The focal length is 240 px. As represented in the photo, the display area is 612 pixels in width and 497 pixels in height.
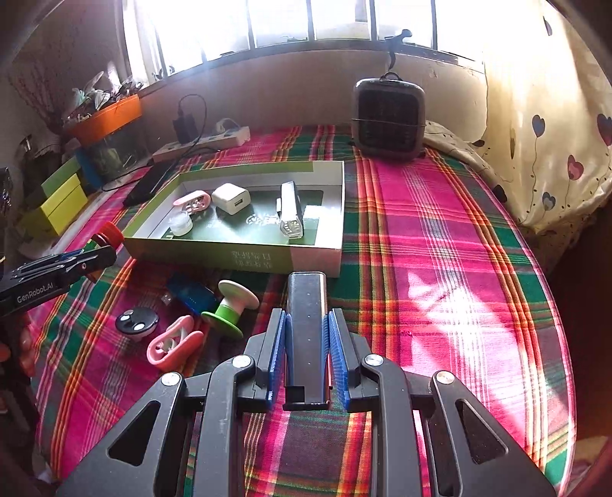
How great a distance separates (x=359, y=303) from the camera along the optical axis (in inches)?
6.78

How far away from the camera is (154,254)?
0.691ft

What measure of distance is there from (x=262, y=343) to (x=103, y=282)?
0.262 meters

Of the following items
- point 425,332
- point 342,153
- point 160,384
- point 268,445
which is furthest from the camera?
point 342,153

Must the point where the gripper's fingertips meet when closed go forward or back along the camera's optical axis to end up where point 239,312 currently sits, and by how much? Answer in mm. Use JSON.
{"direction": "forward", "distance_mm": 29}

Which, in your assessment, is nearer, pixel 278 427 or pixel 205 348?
pixel 278 427

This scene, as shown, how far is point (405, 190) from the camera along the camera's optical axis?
0.891ft

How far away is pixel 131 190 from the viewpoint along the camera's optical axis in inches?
14.14

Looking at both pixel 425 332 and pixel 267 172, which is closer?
pixel 425 332

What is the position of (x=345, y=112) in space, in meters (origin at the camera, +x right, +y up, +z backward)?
(0.095, 0.331, -0.465)

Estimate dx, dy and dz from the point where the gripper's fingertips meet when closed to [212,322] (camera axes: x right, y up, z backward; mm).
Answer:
(-65, -9, -21)

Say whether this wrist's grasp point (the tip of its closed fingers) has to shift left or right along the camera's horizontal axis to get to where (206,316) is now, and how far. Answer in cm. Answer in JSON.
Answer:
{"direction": "left", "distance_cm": 6.7}

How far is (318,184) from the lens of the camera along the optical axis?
286 mm

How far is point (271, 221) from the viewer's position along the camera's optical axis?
0.246 m

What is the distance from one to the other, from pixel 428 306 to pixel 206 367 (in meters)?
0.173

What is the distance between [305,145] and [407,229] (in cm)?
27.7

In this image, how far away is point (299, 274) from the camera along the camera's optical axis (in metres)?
0.136

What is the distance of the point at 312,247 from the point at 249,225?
0.104m

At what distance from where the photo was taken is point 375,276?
18.7 centimetres

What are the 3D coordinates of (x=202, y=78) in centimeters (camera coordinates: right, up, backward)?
(-25.8, 45.4, -42.9)

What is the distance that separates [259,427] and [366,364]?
0.094 metres

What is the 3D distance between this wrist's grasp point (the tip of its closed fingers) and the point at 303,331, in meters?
0.017

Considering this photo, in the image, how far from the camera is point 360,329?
0.517 feet

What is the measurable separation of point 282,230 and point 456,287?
0.166 m

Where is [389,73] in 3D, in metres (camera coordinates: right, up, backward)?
(0.143, 0.310, -0.289)

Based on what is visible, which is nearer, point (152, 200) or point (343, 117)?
point (152, 200)

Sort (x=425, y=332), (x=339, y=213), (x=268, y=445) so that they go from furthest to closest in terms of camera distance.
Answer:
(x=339, y=213) > (x=425, y=332) > (x=268, y=445)
